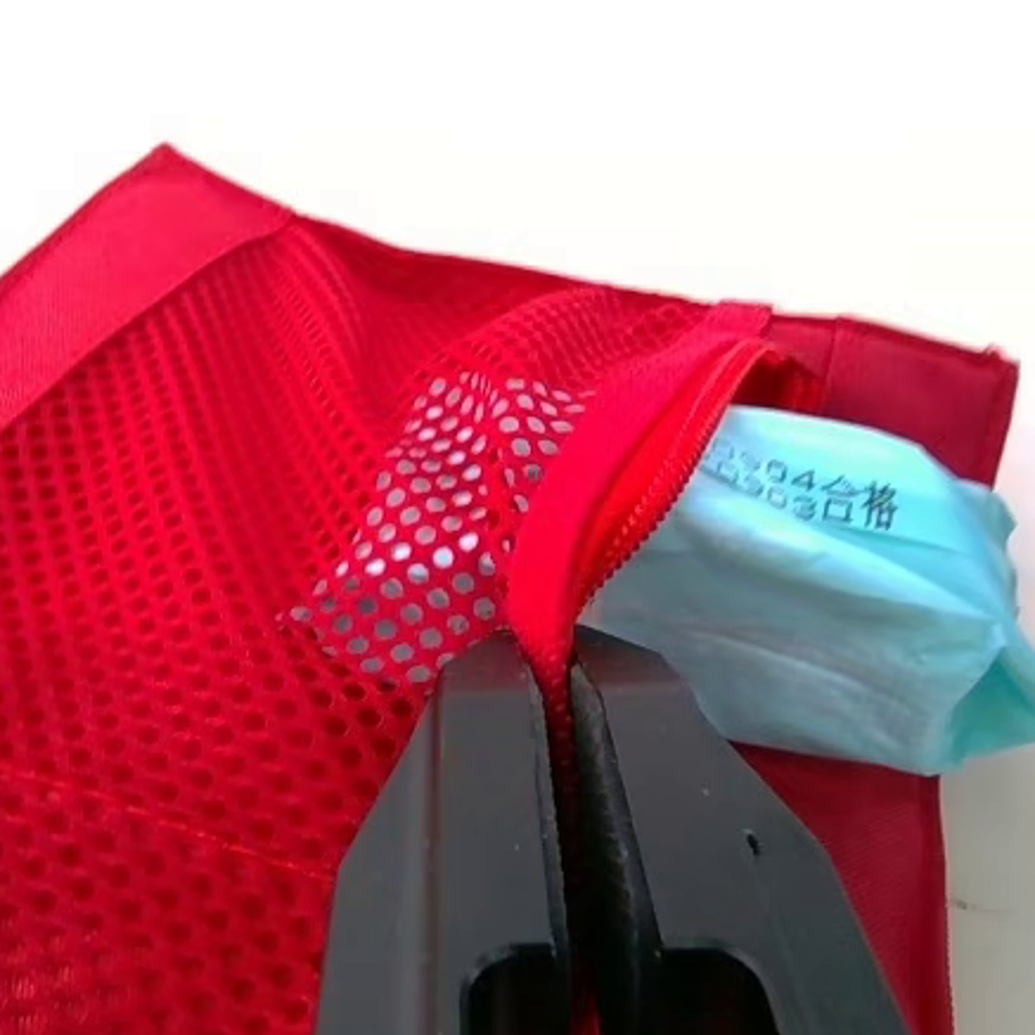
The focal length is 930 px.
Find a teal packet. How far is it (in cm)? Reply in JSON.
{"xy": [823, 581], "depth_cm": 11.4}
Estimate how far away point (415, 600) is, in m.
0.11
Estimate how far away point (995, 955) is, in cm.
12.7
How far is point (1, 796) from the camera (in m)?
0.10
